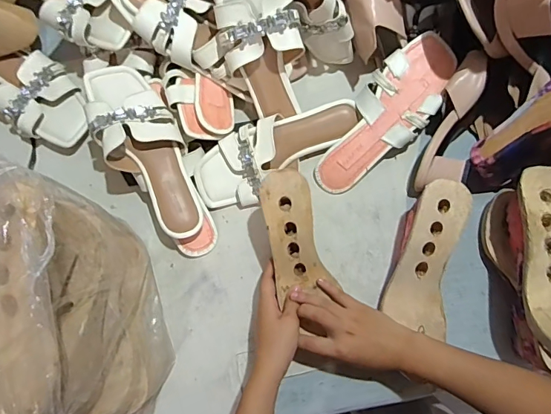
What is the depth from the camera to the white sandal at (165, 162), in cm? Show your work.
Edges: (105, 67), (186, 238)
Real span parallel to the image plane ≈ 24.5 cm
Apparent span = √((186 − 105)² + (238 − 67)²) = 189 px
Focal length ≈ 420 px
Distance = focal length × real span / apparent span = 420 × 24.5 / 189 = 54.4 cm
